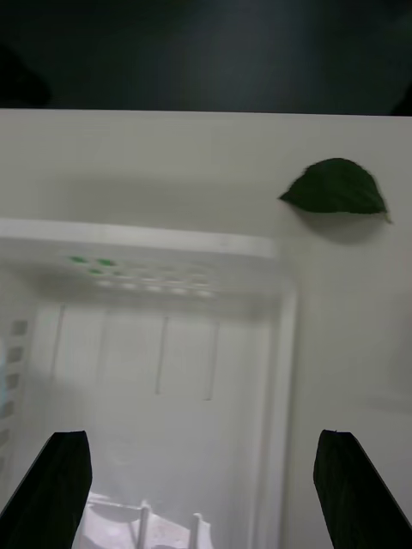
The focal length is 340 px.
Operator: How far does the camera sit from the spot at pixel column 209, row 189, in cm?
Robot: 35.9 centimetres
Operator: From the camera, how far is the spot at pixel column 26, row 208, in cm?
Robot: 37.1 centimetres
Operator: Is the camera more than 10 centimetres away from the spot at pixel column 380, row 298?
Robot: Yes
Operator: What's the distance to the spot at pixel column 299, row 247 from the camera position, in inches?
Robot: 13.5 inches
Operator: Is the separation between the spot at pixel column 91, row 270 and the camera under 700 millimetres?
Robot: Yes
